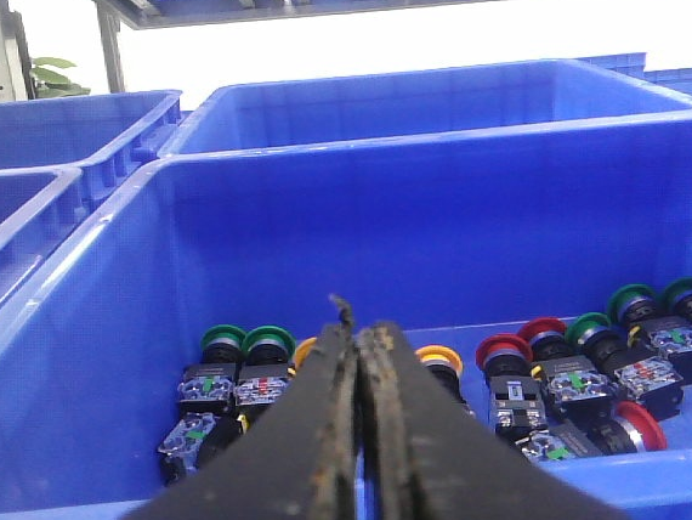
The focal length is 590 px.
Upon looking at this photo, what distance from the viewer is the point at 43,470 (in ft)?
0.775

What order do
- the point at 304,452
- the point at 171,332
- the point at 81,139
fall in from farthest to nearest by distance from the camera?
the point at 81,139, the point at 171,332, the point at 304,452

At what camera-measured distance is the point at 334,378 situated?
0.097m

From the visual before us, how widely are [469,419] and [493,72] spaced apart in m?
0.701

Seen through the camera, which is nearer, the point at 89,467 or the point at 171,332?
the point at 89,467

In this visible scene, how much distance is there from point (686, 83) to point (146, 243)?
1922 mm

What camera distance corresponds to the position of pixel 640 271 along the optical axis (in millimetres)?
467

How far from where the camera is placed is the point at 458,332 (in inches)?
18.72

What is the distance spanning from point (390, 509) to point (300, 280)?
38.4 centimetres

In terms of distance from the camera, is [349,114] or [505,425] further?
[349,114]

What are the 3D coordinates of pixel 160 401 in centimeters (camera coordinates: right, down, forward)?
(-11.2, 8.5, 36.9)

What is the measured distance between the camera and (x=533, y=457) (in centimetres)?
32.6

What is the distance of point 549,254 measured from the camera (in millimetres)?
457

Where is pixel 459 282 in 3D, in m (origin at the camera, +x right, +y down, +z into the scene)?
(0.088, 0.017, 0.464)

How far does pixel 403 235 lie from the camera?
444 millimetres

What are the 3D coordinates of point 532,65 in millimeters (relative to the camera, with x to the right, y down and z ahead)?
(227, -237, 713)

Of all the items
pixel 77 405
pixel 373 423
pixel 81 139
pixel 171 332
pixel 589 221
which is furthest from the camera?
pixel 81 139

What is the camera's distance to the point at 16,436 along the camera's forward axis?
0.723ft

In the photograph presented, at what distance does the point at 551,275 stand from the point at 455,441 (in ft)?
1.367

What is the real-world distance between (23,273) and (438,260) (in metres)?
0.276

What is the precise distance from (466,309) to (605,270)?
0.364ft

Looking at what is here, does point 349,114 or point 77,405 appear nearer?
point 77,405

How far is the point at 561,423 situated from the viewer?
37.0cm
